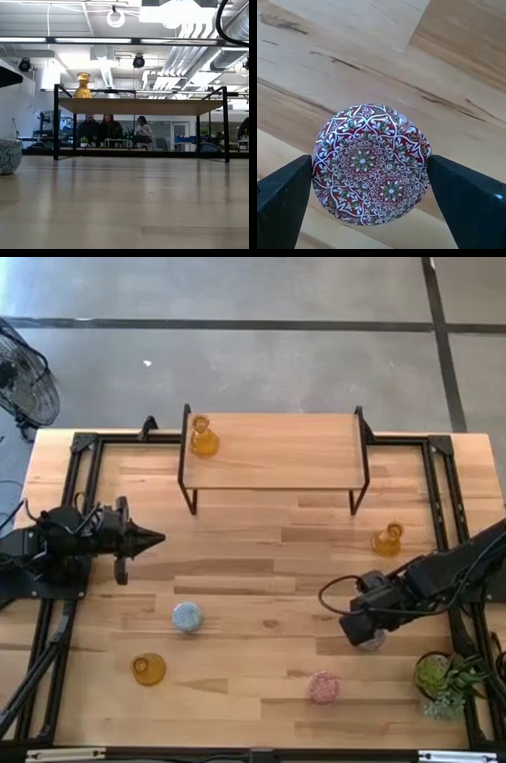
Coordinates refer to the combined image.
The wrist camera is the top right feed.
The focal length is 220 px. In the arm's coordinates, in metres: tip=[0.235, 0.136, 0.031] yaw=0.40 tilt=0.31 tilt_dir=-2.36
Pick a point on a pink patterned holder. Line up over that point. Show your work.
Pink patterned holder: pixel (372, 162)
Where the gripper would land: (375, 163)
Gap right in the image ~ -0.001 m
Gap up in the image ~ 0.003 m
Image right, in the arm's axes = (cos(yaw), sin(yaw)) = (cos(0.40), sin(0.40)) = (0.921, 0.389)
Image up, in the arm's axes = (-sin(yaw), cos(yaw)) = (-0.389, 0.921)
Move = gap right * image right + gap up * image up = -0.001 * (0.921, 0.389) + 0.003 * (-0.389, 0.921) = (-0.002, 0.002) m
New position = tip + move = (0.235, 0.136) + (-0.002, 0.002) = (0.233, 0.138) m
Length of the move = sqrt((-0.002)**2 + 0.002**2) = 0.003 m
Lined up before the move (within 0.02 m)? 0.003 < 0.02, so yes
